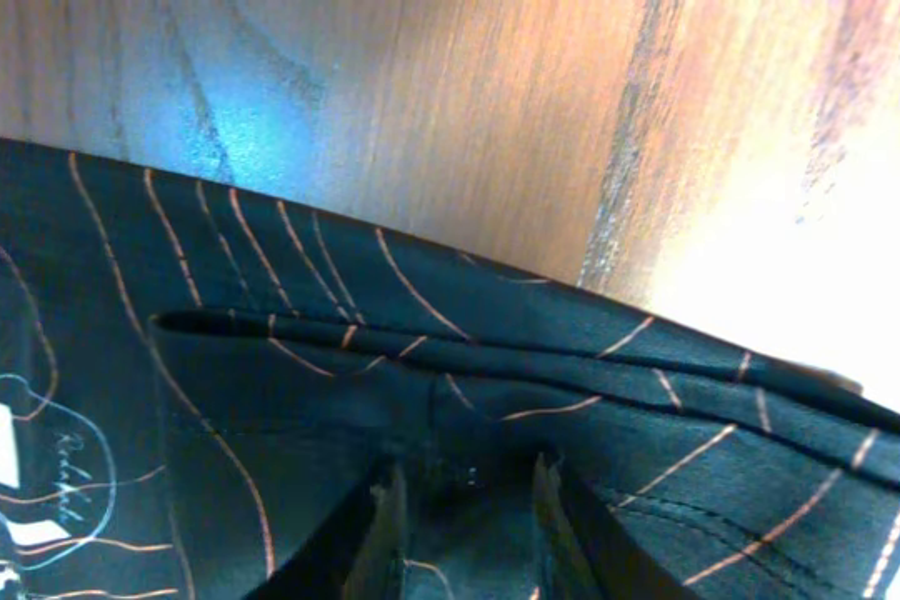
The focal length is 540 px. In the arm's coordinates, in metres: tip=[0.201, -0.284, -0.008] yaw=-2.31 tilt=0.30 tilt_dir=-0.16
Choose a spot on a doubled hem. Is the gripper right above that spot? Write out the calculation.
Doubled hem: at (607, 360)
Going straight down, the gripper lands at: (466, 494)
Error right in the image: about 0.023 m
Error up in the image: about 0.025 m
Image right, in the arm's axes = (cos(yaw), sin(yaw)) = (cos(-2.31), sin(-2.31)) = (-0.674, -0.739)
Image up, in the arm's axes = (-sin(yaw), cos(yaw)) = (0.739, -0.674)
Move = error right * image right + error up * image up = 0.023 * (-0.674, -0.739) + 0.025 * (0.739, -0.674) = (0.003, -0.034) m
Goal = tip + move = (0.201, -0.284) + (0.003, -0.034) = (0.204, -0.318) m
Length of the move = sqrt(0.003^2 + (-0.034)^2) = 0.034 m
Lined up (within 0.02 m)? 0.034 >= 0.02, so no
